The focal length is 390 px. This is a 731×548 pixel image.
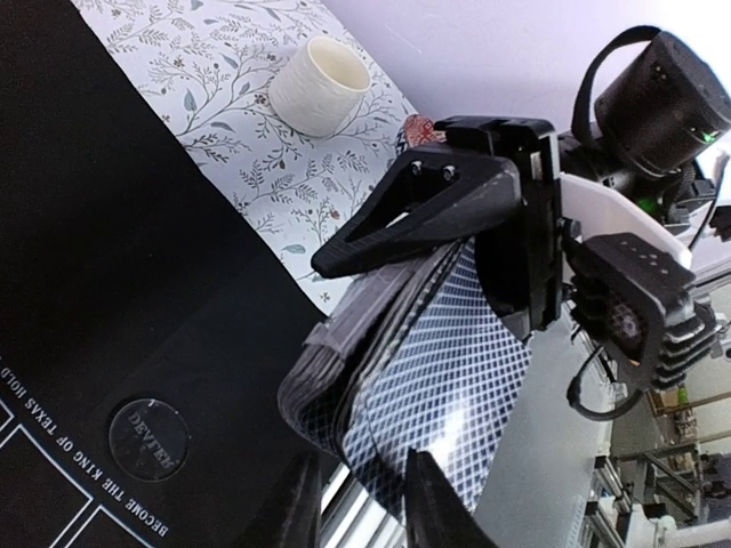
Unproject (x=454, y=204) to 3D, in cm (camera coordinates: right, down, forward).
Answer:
(3.1, -2.1, 12.7)

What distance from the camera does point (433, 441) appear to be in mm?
103

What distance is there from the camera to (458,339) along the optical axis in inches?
4.85

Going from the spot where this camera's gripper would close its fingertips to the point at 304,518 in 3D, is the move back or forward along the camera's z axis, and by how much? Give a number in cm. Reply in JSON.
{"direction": "back", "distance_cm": 3.1}

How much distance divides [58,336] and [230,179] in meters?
0.212

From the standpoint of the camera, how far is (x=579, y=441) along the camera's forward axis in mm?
623

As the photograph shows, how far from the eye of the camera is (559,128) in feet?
1.931

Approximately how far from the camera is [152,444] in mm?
228

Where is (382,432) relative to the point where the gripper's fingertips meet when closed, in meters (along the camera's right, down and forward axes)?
(0.005, -0.010, 0.001)

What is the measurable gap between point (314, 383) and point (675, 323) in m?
0.098

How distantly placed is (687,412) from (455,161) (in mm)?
5283

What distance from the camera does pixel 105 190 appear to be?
270 mm

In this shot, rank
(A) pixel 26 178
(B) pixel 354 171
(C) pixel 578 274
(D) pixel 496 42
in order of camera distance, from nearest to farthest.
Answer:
(C) pixel 578 274 < (A) pixel 26 178 < (B) pixel 354 171 < (D) pixel 496 42

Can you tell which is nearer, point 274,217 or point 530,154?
point 530,154

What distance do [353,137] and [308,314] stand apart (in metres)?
0.263

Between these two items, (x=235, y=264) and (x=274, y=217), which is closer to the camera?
(x=235, y=264)

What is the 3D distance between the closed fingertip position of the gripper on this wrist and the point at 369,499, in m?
0.285

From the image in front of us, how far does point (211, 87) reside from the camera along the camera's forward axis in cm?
37.8

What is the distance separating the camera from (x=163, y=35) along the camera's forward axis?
0.357m

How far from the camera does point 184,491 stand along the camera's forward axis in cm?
22.9

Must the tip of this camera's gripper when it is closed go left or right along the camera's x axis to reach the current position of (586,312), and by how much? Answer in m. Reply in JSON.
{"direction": "right", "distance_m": 0.077}

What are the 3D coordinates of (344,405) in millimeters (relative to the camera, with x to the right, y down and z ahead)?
(-5, 35, 96)

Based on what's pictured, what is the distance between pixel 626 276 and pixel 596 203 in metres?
0.048

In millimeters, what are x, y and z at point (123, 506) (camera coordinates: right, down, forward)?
(-164, 163, 198)

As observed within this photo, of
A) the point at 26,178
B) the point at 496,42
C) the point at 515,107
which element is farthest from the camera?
the point at 515,107

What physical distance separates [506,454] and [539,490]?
0.117m
